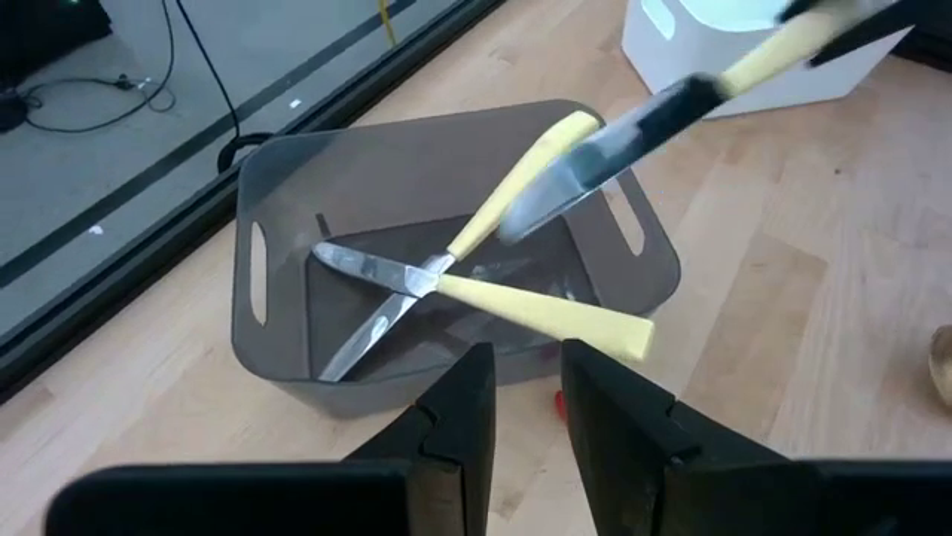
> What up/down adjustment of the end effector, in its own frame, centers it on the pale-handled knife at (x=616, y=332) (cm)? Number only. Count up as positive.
-3.7
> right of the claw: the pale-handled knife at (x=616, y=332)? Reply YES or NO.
YES.
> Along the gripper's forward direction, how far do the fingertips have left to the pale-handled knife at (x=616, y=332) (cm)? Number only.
8.5
